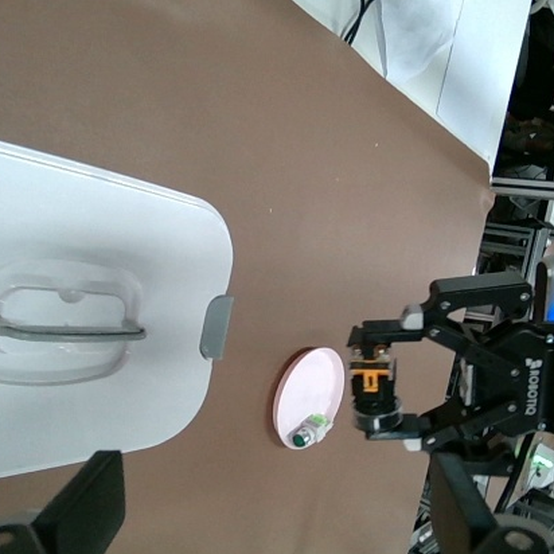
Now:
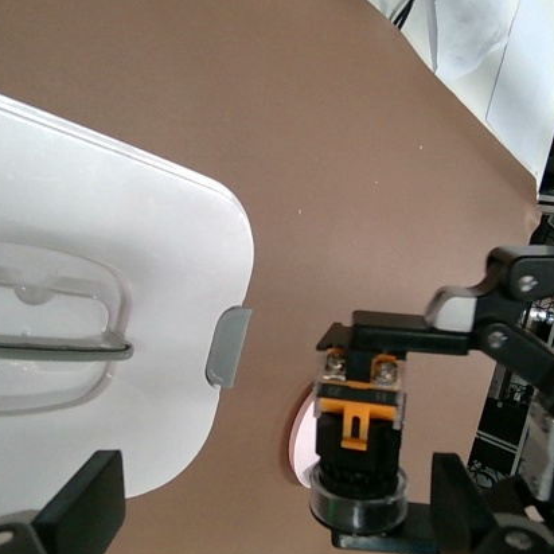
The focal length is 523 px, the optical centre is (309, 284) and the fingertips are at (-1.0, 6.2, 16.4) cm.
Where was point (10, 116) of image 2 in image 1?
[44, 166]
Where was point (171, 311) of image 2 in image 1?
[171, 302]
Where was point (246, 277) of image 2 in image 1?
[228, 272]
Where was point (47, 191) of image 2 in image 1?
[75, 219]
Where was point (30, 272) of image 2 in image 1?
[68, 279]
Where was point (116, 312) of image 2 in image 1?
[130, 305]
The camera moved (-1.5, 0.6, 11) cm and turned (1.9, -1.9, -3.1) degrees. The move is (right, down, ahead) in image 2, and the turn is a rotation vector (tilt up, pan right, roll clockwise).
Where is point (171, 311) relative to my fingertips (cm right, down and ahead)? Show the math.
In image 1: (171, 302)
Lens distortion: small, but there's too little parallax to triangulate reliably
Depth by eye: about 36.1 cm
Right of the camera = (x - centre x) * depth / focal length = (171 - 309) * 36.1 / 523 = -9.5 cm
Down from the camera = (y - centre y) * depth / focal length = (311 - 284) * 36.1 / 523 = 1.9 cm
Offset = (right, down, depth) - fingertips = (-9.5, 1.9, 36.1) - (-1.0, 6.2, 16.4) = (-8.5, -4.3, 19.7) cm
Between the fingers? no
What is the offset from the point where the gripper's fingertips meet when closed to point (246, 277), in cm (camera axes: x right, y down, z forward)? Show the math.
In image 1: (228, 272)
Lens distortion: small
With the camera's turn undone = (228, 272) rotated by (-1.9, 1.9, 3.1) degrees = (246, 285)
Disparity in y = 285 - 277 = 8 px, too small to triangulate
Depth by eye: about 40.6 cm
Right of the camera = (x - centre x) * depth / focal length = (246 - 309) * 40.6 / 523 = -4.9 cm
Down from the camera = (y - centre y) * depth / focal length = (277 - 284) * 40.6 / 523 = -0.5 cm
Offset = (right, down, depth) - fingertips = (-4.9, -0.5, 40.6) - (-1.0, 6.2, 16.4) = (-3.9, -6.7, 24.2) cm
Between the fingers? no
